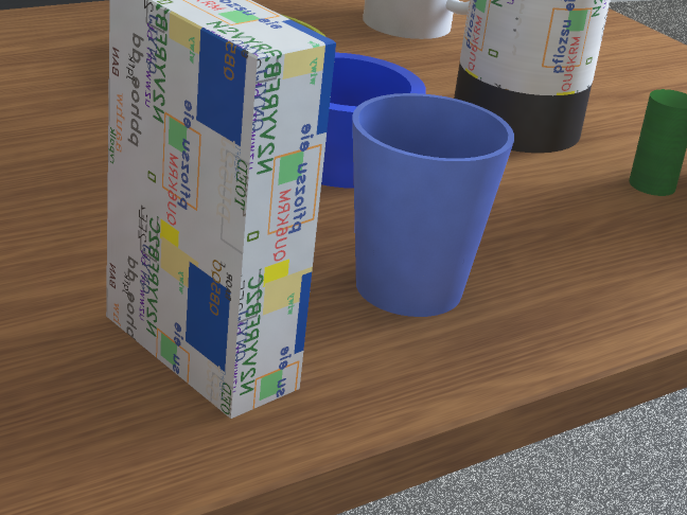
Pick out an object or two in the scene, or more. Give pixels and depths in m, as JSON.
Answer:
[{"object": "box", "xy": [215, 188], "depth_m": 0.487}, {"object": "cylinder", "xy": [663, 142], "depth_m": 0.746}, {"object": "cup", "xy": [422, 197], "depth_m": 0.570}]

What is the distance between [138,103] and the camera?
513 mm

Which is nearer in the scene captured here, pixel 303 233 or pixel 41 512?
pixel 41 512

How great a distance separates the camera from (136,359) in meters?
0.557

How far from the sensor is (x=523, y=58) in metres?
0.769

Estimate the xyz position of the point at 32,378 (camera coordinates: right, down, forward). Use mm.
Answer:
(-133, 52, 537)

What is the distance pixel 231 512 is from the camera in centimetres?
48.6

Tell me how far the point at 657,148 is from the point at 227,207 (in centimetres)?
35.7

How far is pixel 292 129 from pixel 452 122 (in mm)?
169

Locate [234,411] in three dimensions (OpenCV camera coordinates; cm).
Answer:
(-4.6, 6.5, 52.5)

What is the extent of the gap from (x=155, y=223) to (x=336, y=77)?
0.283 meters

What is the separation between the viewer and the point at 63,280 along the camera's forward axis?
60.8 cm

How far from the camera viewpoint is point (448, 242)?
58.7cm

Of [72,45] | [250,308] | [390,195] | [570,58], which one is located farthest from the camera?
[72,45]

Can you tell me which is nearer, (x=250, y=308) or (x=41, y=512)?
(x=41, y=512)

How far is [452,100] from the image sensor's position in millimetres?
621

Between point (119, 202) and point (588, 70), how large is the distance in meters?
0.364

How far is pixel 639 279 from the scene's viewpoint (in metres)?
0.669
